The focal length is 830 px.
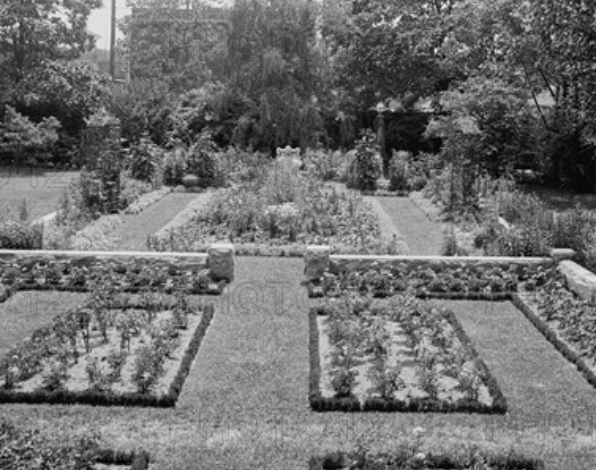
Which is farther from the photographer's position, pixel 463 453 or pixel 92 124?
pixel 92 124

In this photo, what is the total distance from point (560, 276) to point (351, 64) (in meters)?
18.5

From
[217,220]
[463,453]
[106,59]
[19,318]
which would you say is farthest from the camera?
[106,59]

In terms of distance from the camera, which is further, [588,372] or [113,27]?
[113,27]

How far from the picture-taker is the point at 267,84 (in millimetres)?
26826

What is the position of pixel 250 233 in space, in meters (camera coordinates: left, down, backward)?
(0.78, -0.02, -13.67)

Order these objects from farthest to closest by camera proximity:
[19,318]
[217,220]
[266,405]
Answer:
[217,220] > [19,318] > [266,405]

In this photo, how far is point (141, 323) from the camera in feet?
28.1

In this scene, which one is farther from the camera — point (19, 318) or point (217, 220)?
point (217, 220)

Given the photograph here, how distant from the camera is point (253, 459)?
562 centimetres

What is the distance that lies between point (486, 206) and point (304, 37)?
46.4ft

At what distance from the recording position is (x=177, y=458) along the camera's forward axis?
565 cm

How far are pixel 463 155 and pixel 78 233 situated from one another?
711cm

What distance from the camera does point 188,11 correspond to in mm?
40091

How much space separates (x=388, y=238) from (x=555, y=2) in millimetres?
6471

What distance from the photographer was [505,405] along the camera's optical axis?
655 centimetres

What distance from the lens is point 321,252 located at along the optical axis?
10.5 m

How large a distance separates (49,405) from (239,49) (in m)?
21.9

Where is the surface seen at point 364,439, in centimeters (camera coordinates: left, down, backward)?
(-48, 148, -592)

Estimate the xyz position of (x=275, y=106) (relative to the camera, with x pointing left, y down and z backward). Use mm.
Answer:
(691, -4037, -26327)

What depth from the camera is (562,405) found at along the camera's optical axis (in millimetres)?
6670

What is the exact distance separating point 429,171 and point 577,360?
13.6 metres

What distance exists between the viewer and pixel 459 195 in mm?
15789
